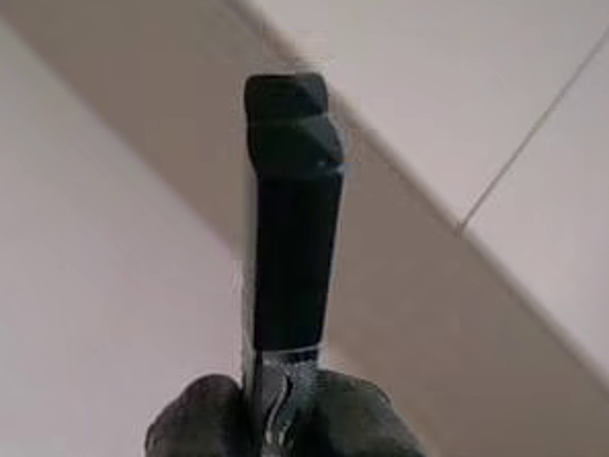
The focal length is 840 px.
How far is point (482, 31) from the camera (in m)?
0.918
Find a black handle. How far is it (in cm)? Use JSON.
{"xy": [292, 214], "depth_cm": 7.6}
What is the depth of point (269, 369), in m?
0.085
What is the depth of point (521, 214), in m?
0.872
